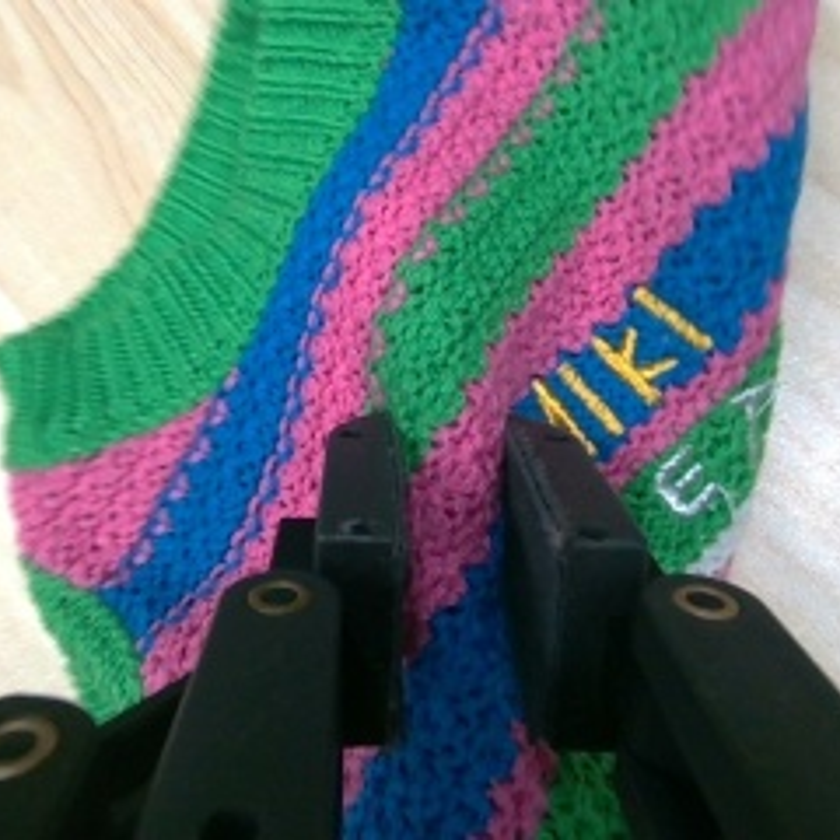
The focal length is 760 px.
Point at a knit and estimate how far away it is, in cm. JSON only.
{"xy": [460, 239], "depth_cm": 9.9}
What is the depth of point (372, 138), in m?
0.114
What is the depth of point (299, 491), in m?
0.098
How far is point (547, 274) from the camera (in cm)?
9.8
